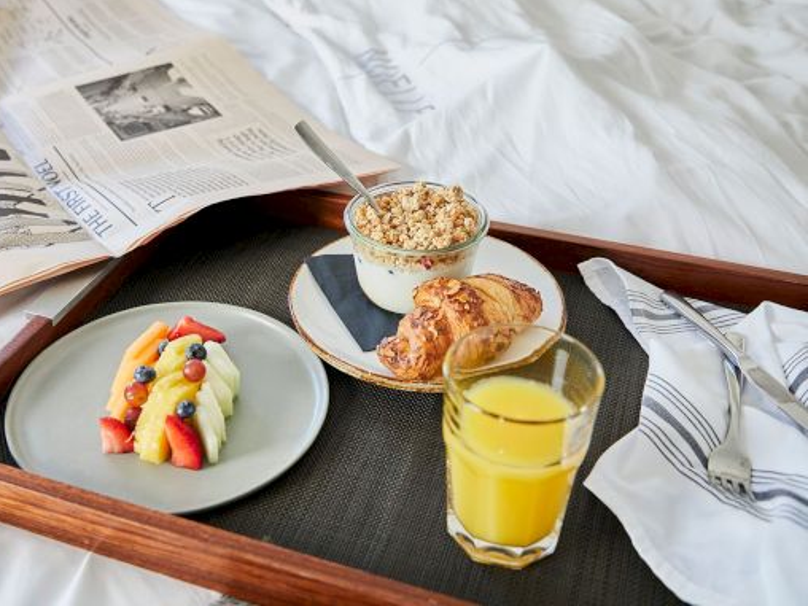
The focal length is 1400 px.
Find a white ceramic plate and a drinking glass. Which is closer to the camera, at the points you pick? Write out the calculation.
White ceramic plate: pixel (83, 398), depth ≈ 93.0 cm
Drinking glass: pixel (514, 439), depth ≈ 77.6 cm
Comparison: 77.6 < 93.0
Answer: drinking glass
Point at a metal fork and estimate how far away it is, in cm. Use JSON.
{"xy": [730, 447], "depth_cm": 87.2}
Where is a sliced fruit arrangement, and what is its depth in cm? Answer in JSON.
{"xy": [172, 396], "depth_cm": 87.4}
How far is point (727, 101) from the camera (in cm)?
129.3
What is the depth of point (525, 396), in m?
0.84
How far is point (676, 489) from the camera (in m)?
0.84
